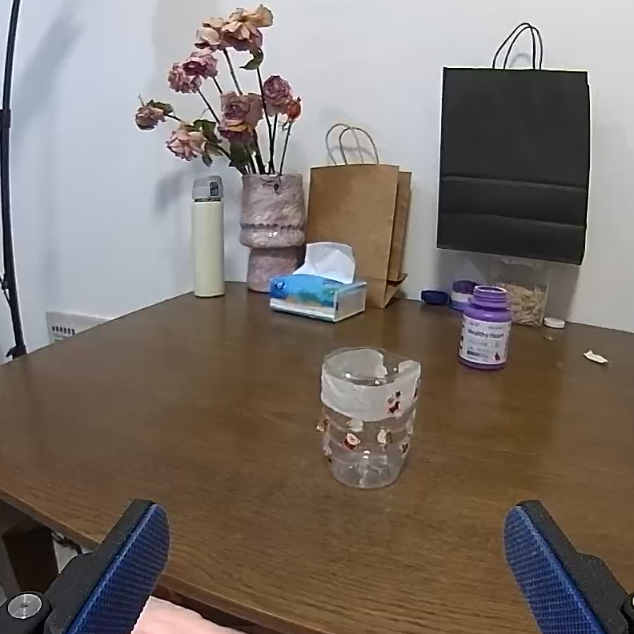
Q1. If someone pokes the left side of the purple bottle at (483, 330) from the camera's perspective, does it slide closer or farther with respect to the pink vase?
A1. farther

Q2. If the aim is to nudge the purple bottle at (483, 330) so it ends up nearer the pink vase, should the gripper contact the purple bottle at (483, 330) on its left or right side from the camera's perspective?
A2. right

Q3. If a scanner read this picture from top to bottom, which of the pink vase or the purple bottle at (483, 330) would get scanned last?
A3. the purple bottle

